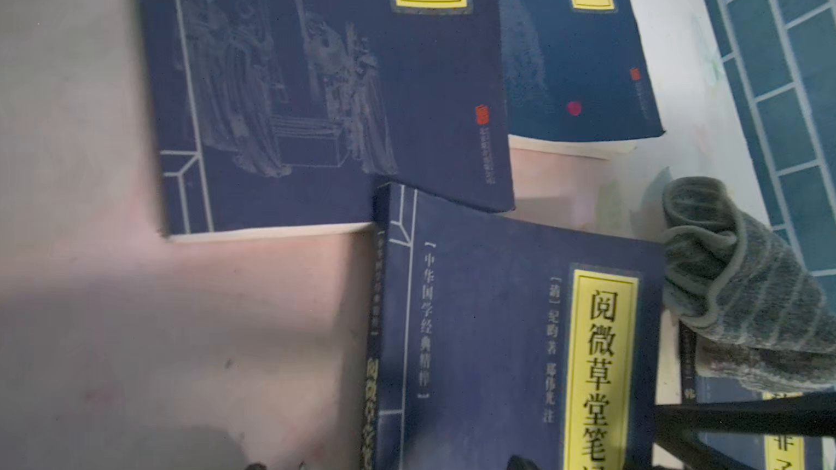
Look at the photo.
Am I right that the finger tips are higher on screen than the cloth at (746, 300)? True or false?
False.
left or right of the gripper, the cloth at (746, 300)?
Right.
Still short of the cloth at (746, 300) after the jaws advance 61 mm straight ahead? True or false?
True.
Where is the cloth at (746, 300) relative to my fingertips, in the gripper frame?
210 mm right, then 30 mm down, then 120 mm forward.
